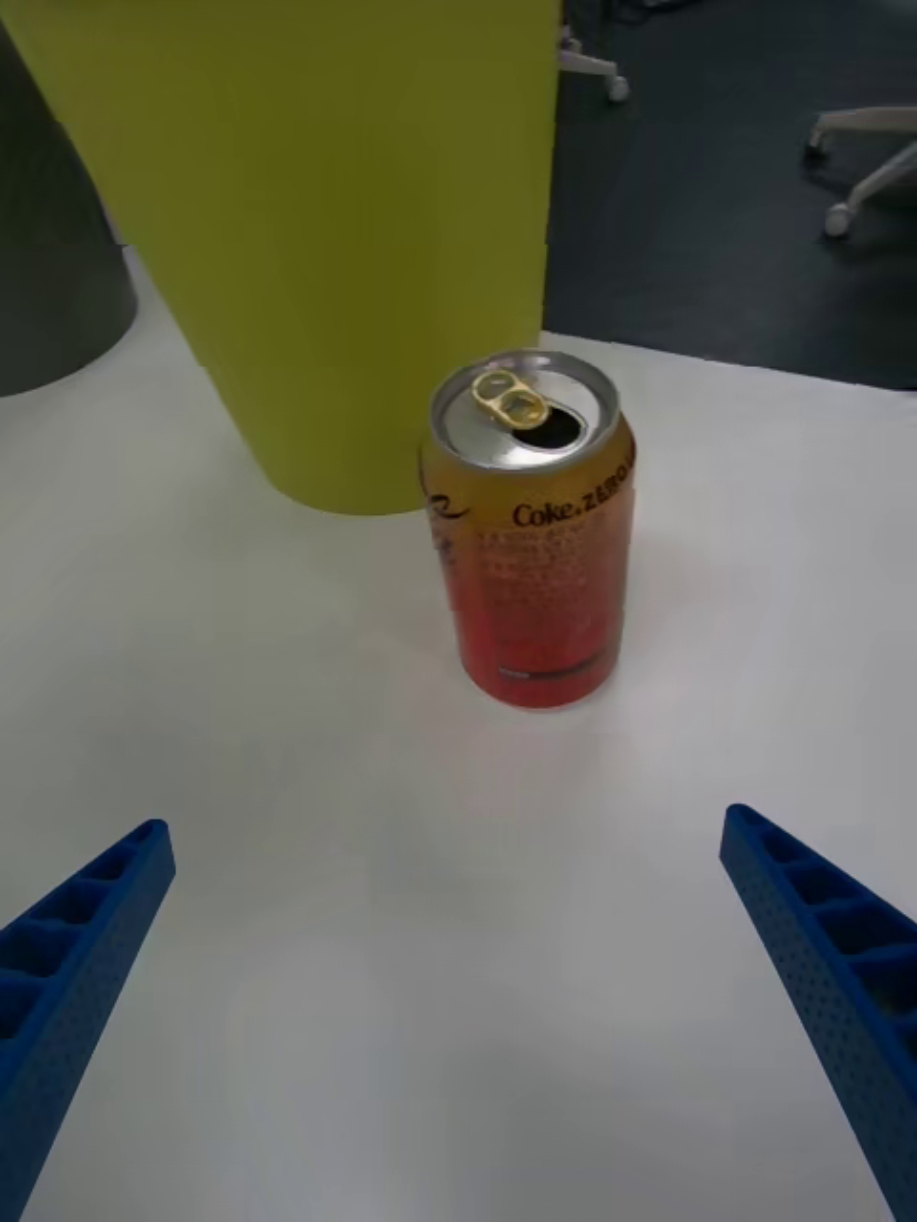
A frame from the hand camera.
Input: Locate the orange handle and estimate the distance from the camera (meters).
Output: I don't see an orange handle.
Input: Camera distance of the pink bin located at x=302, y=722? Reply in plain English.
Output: I can't answer that: there isn't a pink bin in the photo.
